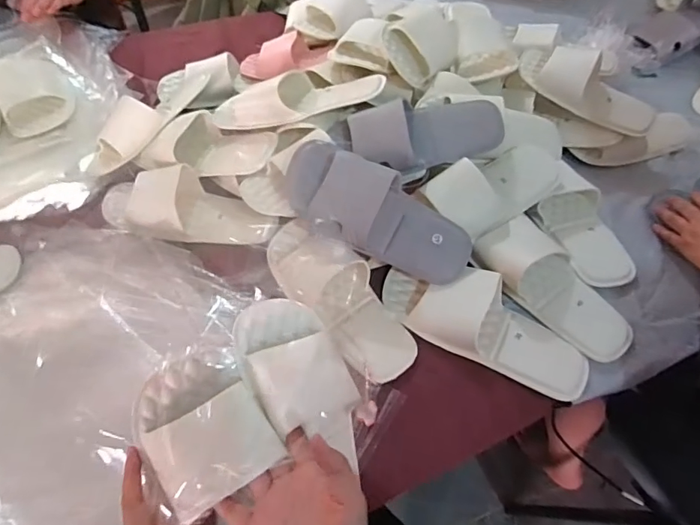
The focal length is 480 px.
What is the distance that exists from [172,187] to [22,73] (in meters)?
0.381

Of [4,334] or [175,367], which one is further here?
[4,334]

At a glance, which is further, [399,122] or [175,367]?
[399,122]

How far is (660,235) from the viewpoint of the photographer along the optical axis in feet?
2.240

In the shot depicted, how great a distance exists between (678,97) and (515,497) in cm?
88.0

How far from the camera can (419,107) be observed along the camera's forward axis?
26.85 inches

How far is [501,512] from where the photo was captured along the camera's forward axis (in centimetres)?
103.7

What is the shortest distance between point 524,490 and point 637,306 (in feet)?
2.033

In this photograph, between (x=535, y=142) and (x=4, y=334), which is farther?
(x=535, y=142)

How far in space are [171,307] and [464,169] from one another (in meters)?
0.413

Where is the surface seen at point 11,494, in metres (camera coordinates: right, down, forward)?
(-0.334, 0.229, 0.471)

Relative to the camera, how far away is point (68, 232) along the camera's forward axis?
2.127 feet

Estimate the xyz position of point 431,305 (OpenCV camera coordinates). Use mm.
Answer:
(102, 54, 599)

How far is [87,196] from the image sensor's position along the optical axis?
2.221ft

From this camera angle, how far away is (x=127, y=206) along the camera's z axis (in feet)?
2.167

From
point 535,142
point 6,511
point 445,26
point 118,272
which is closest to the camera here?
point 6,511

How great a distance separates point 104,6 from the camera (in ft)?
3.365

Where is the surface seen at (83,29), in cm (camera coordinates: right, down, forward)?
(-50.0, -43.8, 89.7)

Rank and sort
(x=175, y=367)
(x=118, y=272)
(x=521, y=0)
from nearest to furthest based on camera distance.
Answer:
(x=175, y=367) < (x=118, y=272) < (x=521, y=0)

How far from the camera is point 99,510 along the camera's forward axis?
46.2 centimetres

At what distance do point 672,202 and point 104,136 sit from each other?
849mm

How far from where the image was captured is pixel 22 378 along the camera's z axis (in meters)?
0.530

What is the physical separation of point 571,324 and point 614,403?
0.740 feet
